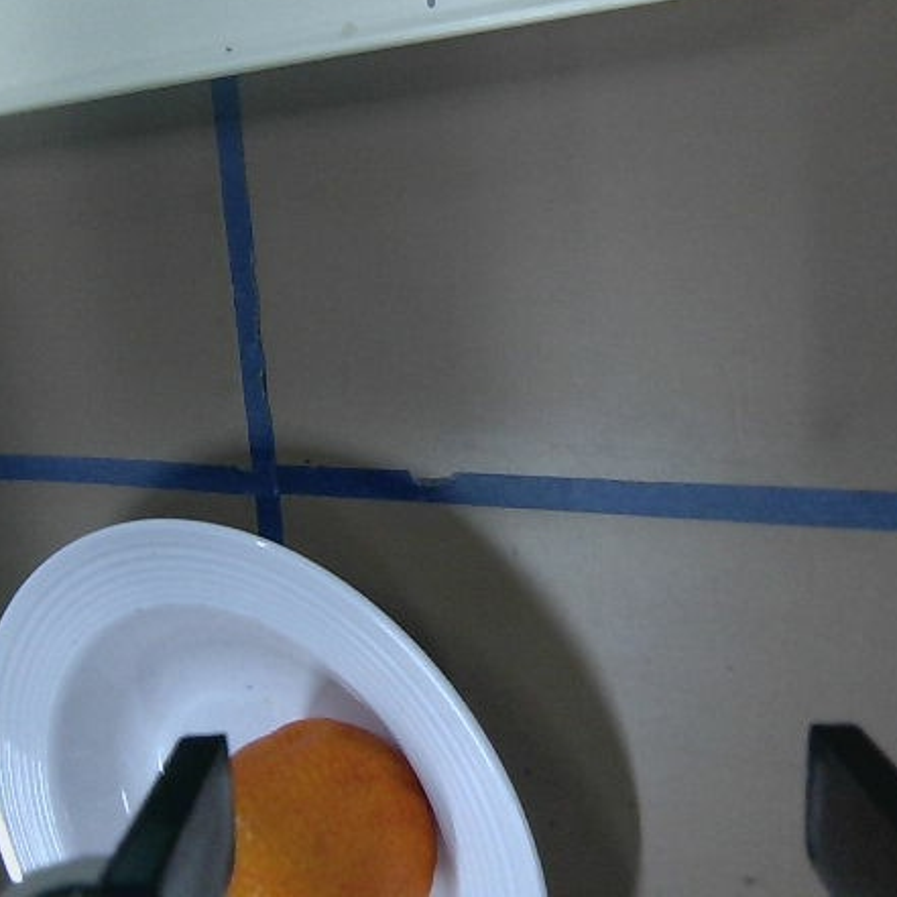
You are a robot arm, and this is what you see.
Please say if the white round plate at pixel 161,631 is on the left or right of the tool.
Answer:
left
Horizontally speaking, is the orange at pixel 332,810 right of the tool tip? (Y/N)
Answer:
N
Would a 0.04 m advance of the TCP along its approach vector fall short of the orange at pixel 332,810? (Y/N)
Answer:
Y
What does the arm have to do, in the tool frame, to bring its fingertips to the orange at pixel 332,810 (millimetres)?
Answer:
43 mm left, 60 mm down, 93 mm forward
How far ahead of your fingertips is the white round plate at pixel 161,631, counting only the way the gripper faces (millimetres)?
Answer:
151 mm
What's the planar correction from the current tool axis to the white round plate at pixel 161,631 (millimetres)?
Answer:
106 mm left, 29 mm down
